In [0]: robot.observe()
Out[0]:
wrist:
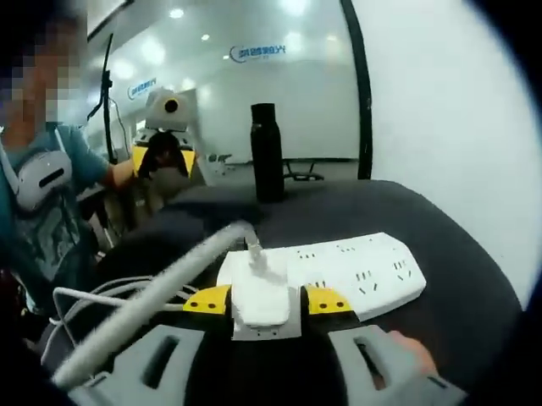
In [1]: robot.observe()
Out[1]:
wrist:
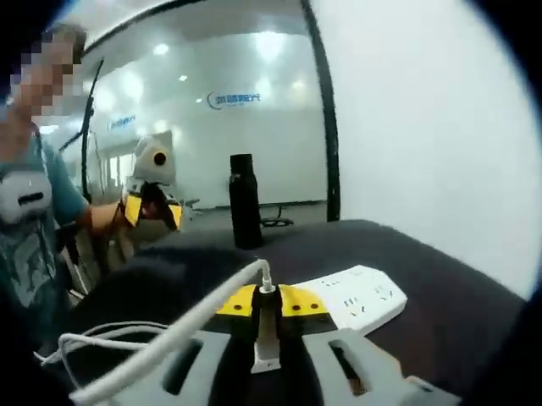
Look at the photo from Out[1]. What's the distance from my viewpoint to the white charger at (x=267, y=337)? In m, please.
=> 0.099
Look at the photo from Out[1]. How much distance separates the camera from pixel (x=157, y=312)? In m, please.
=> 0.169
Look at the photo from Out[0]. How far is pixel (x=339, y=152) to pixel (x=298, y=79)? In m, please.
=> 0.357
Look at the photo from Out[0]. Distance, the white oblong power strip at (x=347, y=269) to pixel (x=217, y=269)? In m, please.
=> 0.152
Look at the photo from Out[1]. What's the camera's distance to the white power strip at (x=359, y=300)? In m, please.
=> 0.153
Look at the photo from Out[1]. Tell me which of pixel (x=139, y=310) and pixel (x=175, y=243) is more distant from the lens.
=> pixel (x=175, y=243)
